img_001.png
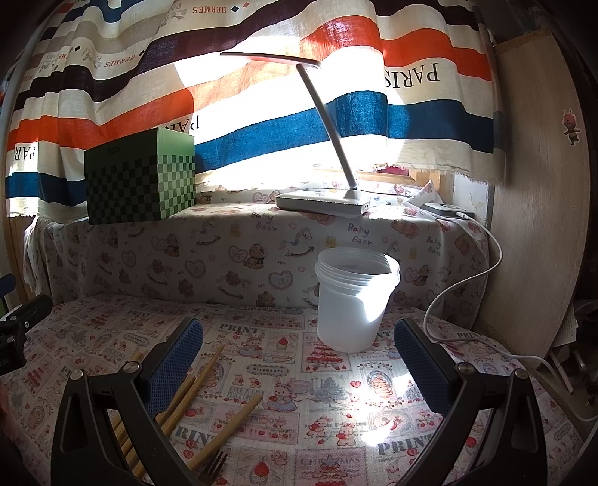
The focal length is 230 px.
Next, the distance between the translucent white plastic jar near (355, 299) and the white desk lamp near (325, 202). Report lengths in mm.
~136 mm
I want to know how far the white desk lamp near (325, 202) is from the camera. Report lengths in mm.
~295 mm
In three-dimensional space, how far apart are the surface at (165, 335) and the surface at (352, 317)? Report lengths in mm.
~229 mm
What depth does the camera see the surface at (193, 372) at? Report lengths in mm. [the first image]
~200 mm
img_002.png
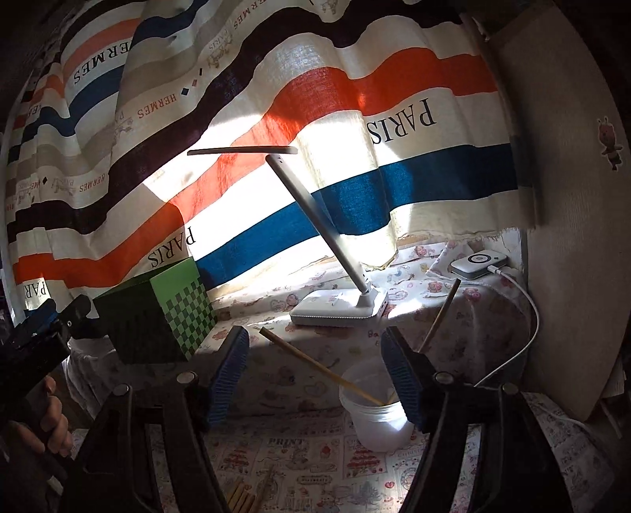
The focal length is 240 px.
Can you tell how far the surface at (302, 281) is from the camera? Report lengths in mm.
~413 mm
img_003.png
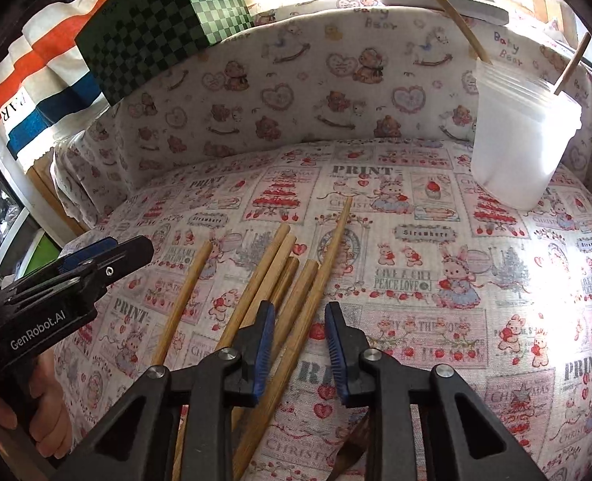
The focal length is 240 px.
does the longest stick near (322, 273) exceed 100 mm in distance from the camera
Yep
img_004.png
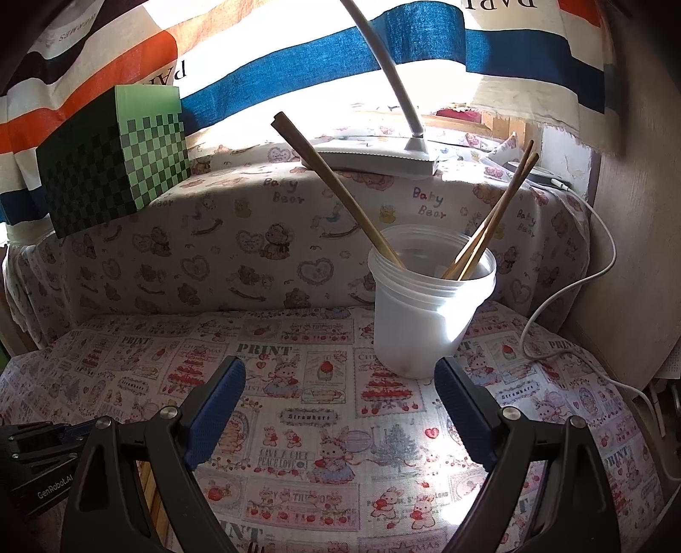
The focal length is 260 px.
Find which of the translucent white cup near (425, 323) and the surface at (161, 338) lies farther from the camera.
The surface at (161, 338)
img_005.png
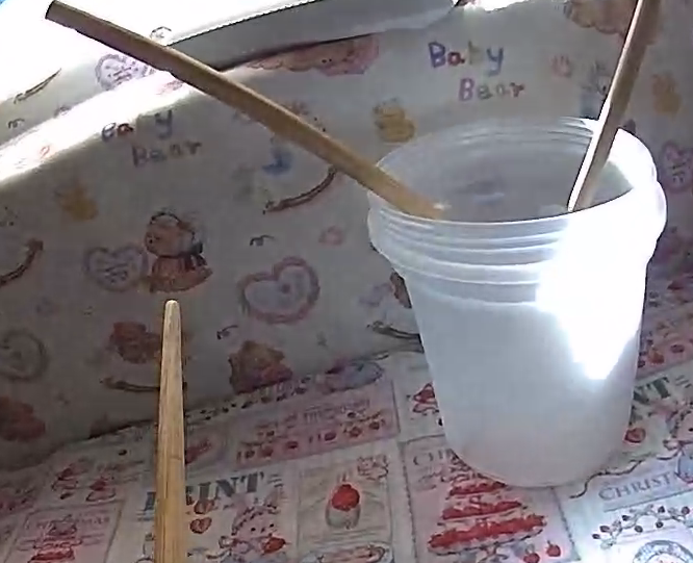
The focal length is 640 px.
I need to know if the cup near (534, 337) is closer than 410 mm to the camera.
Yep
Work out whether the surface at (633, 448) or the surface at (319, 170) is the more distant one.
The surface at (319, 170)
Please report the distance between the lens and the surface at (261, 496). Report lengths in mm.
~240 mm
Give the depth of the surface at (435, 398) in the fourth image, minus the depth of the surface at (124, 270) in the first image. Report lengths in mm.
-133 mm
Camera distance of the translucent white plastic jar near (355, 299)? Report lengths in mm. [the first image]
~220 mm
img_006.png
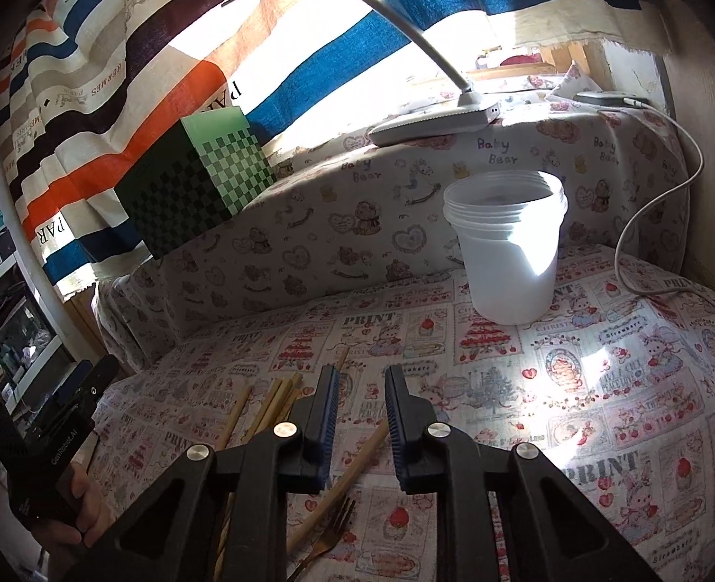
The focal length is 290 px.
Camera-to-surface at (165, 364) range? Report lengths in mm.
~412 mm
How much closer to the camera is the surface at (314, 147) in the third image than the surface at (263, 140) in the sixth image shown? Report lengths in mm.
137 mm
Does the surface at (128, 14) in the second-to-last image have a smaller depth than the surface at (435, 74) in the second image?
Nope
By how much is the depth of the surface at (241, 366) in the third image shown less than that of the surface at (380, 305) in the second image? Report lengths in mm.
222 mm
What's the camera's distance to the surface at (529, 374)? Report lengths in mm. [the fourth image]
~179 mm
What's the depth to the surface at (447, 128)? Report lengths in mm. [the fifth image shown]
~254 mm
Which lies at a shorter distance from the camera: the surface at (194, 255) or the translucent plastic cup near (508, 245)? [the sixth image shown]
The translucent plastic cup near (508, 245)
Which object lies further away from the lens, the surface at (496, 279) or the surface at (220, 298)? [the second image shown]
The surface at (220, 298)
